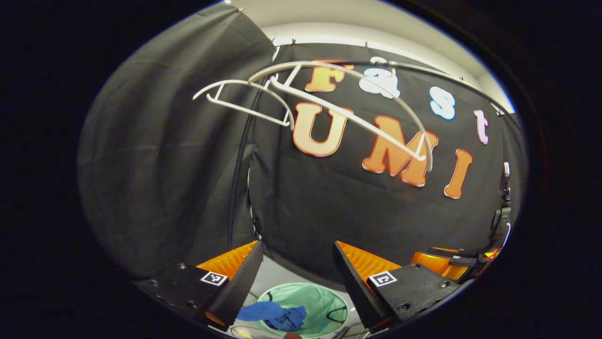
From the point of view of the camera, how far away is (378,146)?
2.010 feet

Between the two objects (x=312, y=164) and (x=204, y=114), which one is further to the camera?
(x=312, y=164)

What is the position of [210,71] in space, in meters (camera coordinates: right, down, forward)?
(-0.411, -0.521, 0.441)

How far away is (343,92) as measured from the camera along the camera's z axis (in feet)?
2.174

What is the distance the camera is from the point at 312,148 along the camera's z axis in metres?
0.756

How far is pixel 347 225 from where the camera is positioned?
70.5 cm

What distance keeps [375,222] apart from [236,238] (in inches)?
33.90

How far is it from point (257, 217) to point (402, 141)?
1013mm

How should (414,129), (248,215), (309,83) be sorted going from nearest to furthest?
(414,129)
(309,83)
(248,215)

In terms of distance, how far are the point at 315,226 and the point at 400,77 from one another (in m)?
1.069

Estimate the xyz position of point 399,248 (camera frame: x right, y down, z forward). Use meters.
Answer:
(0.535, 0.468, 0.577)

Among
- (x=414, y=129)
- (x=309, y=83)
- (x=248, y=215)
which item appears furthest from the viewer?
(x=248, y=215)

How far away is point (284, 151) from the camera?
2.736 feet

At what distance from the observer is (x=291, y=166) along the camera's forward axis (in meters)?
0.820

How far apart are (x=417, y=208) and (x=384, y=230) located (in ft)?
0.673

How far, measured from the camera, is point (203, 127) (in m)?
0.563

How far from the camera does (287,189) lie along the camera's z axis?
2.763ft

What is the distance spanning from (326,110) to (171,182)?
2.718 ft

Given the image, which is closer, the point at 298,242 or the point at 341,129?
the point at 341,129

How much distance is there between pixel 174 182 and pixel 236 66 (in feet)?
2.430

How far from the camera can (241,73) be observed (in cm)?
63.1

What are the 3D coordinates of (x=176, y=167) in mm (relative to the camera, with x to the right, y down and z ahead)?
(-520, -21, 471)

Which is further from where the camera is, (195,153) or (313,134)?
(313,134)
